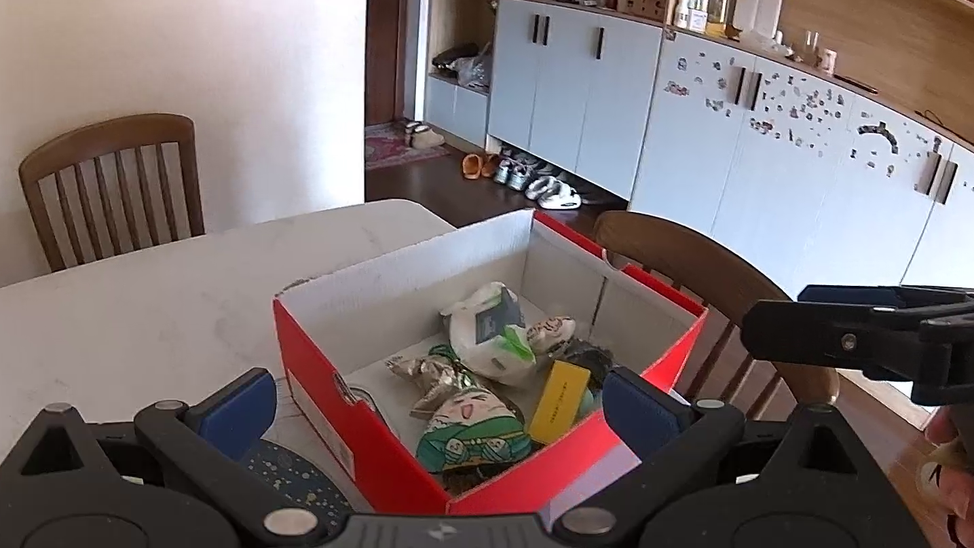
Input: Could you tell me the width of the teal soft toy near (474, 428) (millimetres)? Answer in a sentence.
Output: That'd be about 70 mm.
Input: i need the depth for the red cardboard box near (342, 324)
Give it in millimetres. Tell me briefly.
Output: 416 mm, roughly.
Input: Depth estimate for the teal soft toy near (474, 428), please. Give it in millimetres. Answer in a sentence.
Output: The camera is 335 mm from the teal soft toy near (474, 428).
